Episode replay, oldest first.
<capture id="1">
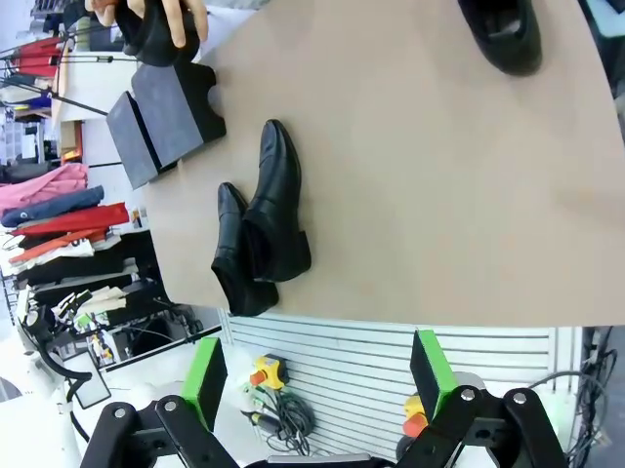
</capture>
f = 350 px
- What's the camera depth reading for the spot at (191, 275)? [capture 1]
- Maybe 94.5 cm.
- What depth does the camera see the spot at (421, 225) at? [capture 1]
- Depth: 46.1 cm.
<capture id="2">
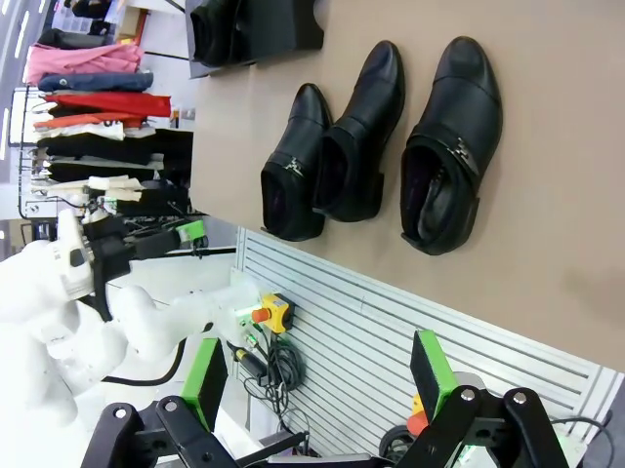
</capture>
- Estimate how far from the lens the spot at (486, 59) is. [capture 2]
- Estimated at 35.2 cm.
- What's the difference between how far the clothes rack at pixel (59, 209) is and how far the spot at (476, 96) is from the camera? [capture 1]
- Close to 137.2 cm.
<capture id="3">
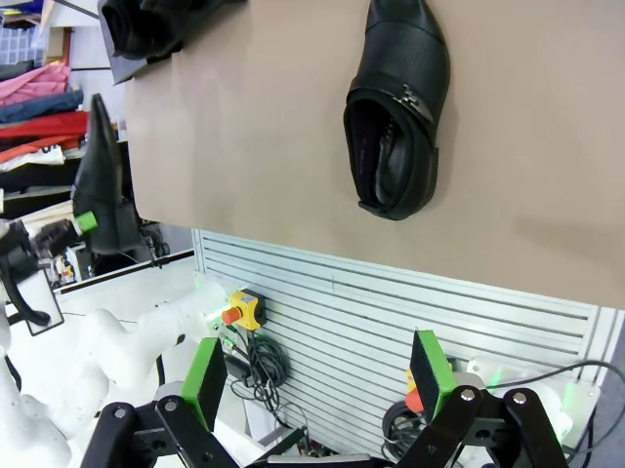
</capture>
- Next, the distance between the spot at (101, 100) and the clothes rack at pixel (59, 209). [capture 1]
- Roughly 168.8 cm in a straight line.
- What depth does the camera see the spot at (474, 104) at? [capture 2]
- Maybe 35.2 cm.
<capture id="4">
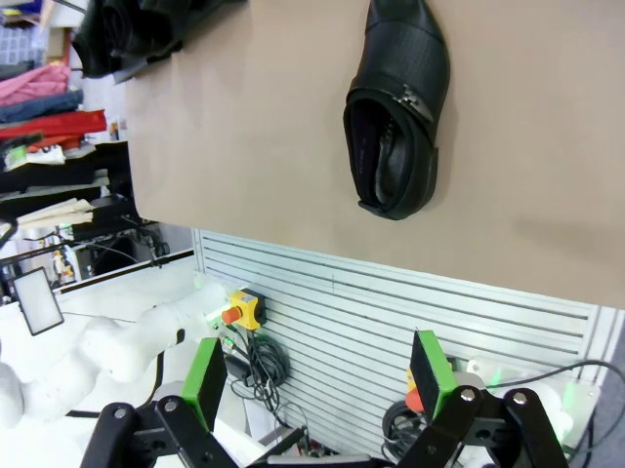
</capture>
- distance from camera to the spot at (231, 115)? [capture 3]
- It's about 57.5 cm away.
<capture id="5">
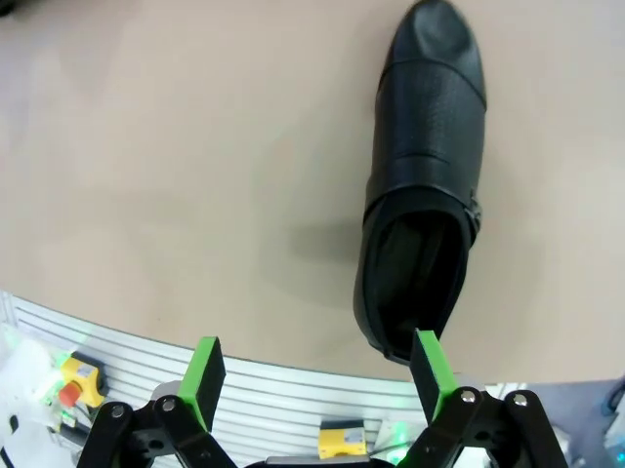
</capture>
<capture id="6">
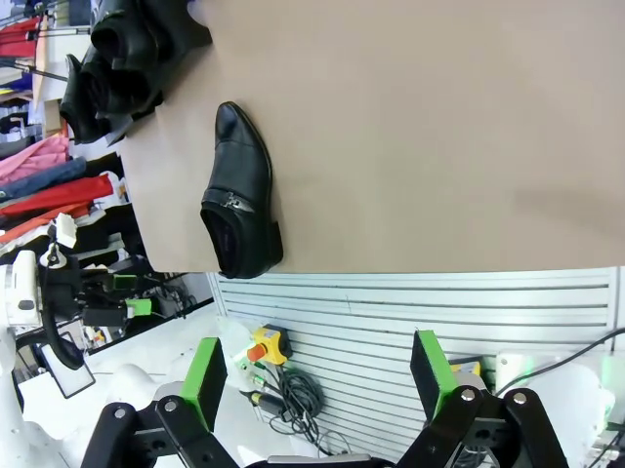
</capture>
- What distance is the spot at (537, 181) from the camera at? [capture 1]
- 34.4 cm, roughly.
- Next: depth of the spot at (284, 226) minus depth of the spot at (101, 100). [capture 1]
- Estimated -227.7 cm.
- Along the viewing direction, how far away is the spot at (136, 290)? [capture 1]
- I'd estimate 292.2 cm.
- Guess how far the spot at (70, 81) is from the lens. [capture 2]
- Looks like 151.5 cm.
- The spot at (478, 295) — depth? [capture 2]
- 41.3 cm, roughly.
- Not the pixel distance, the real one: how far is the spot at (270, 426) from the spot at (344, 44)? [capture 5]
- About 57.9 cm apart.
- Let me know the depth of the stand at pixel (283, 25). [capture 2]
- Estimated at 54.2 cm.
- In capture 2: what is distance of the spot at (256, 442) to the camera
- Roughly 97.9 cm.
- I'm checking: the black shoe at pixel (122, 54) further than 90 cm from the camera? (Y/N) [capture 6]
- N
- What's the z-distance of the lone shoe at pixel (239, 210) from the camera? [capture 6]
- Roughly 49.4 cm.
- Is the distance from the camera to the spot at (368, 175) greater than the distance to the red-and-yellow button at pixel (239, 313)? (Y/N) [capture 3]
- N
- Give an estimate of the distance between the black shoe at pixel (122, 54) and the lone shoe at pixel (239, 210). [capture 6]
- ~33.7 cm
